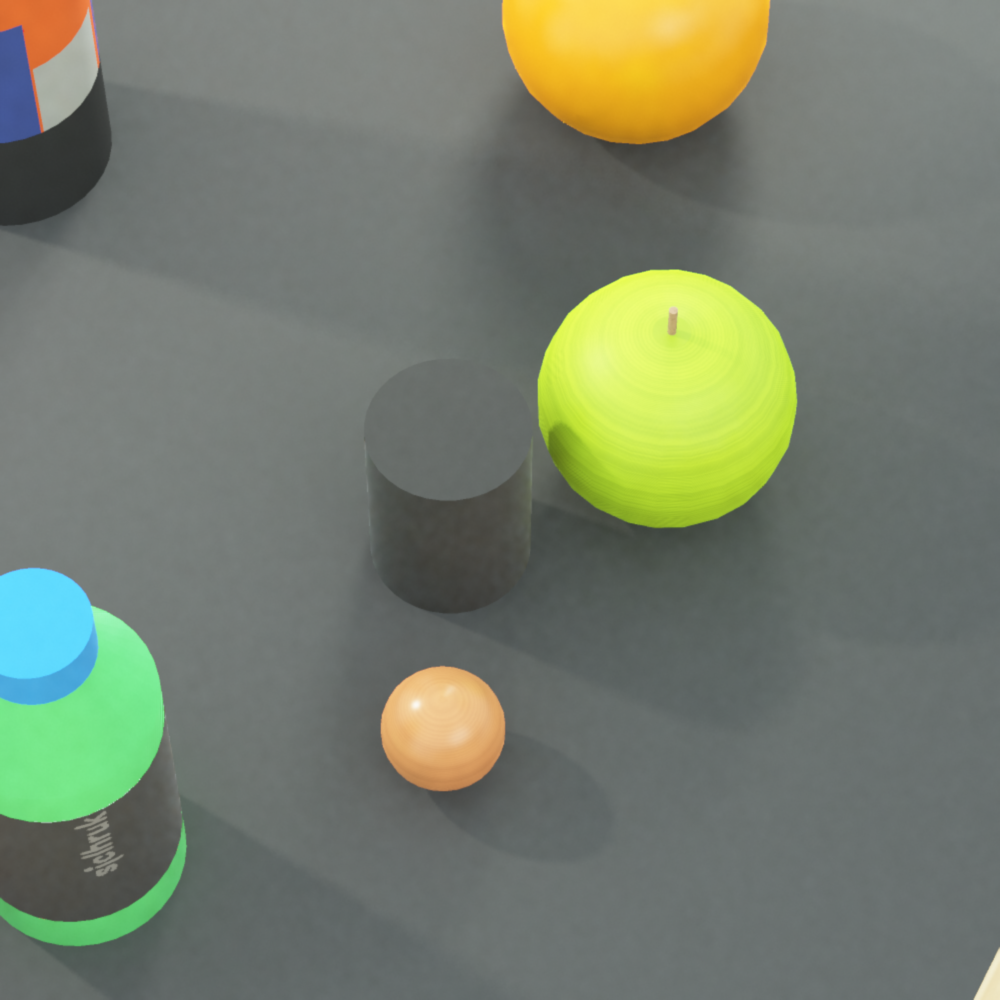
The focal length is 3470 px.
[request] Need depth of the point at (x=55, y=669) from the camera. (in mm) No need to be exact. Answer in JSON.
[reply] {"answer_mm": 814}
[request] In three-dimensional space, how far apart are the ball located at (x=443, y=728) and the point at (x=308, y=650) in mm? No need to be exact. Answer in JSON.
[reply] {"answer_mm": 64}
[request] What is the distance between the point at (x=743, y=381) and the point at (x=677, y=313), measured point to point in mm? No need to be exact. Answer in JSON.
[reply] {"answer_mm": 26}
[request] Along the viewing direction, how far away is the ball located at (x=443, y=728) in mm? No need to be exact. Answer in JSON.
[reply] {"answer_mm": 908}
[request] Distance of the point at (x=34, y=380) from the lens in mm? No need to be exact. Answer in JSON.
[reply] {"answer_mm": 1003}
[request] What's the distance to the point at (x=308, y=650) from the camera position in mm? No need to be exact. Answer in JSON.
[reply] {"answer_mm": 956}
